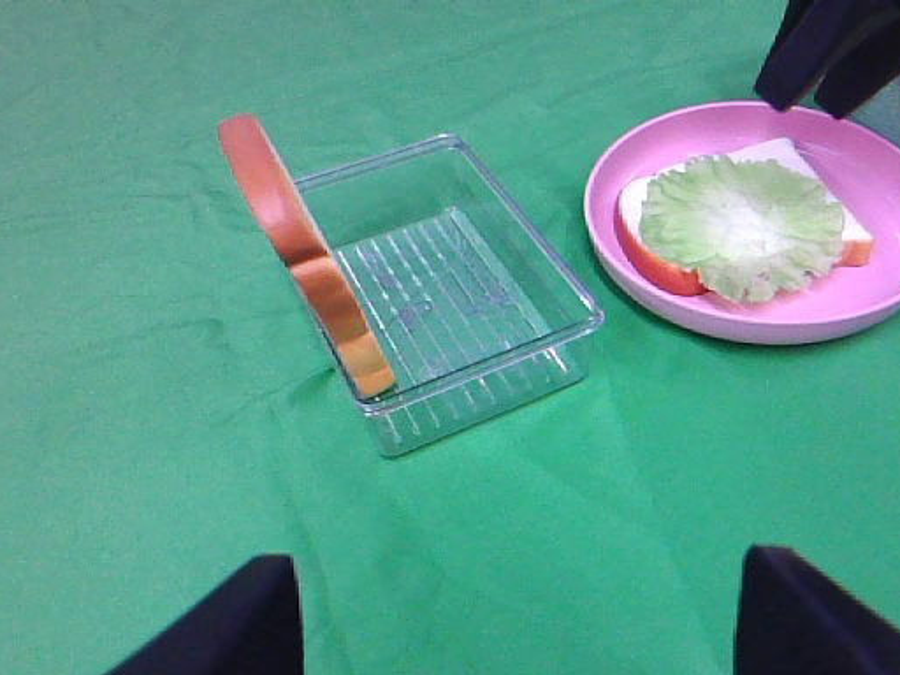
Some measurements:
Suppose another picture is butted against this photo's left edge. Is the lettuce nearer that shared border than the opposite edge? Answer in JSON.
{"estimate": "no"}

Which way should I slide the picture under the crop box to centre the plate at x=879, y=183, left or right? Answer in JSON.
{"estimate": "left"}

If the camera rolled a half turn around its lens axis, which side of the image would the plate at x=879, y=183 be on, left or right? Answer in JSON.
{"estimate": "left"}

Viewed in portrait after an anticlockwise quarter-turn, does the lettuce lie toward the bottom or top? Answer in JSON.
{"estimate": "top"}

